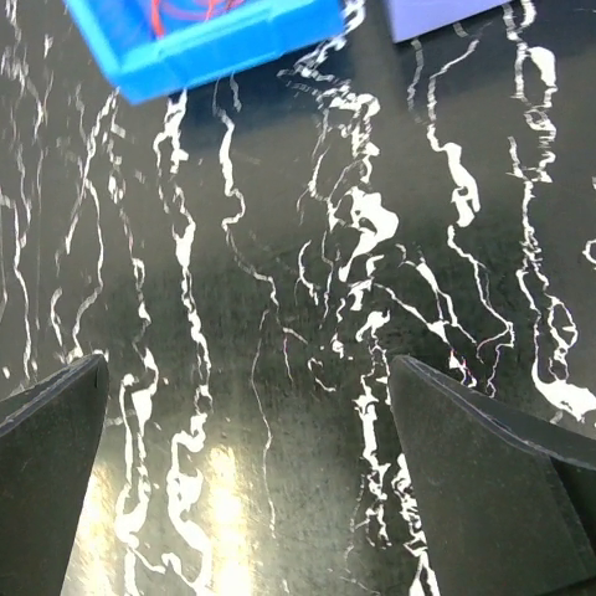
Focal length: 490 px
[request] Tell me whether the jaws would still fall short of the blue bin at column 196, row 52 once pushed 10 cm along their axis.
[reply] Yep.
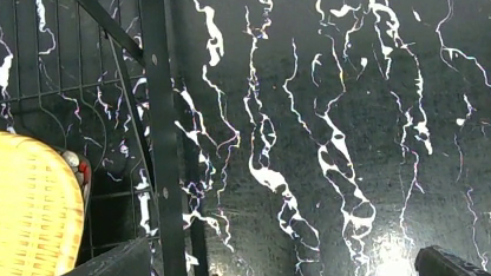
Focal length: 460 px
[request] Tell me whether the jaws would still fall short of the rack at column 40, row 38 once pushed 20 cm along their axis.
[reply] Yep.
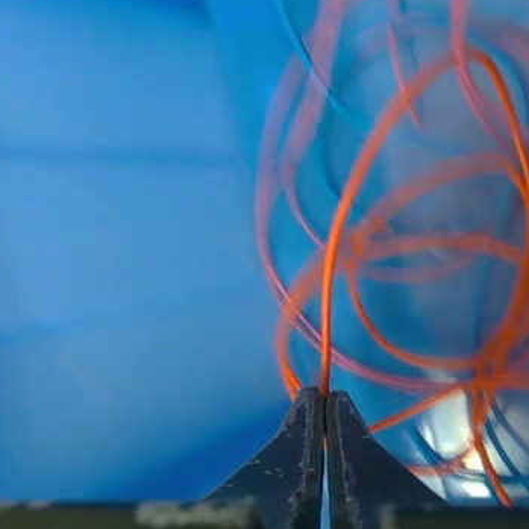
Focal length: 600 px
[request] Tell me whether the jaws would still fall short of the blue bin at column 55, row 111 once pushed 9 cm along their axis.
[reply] Nope.
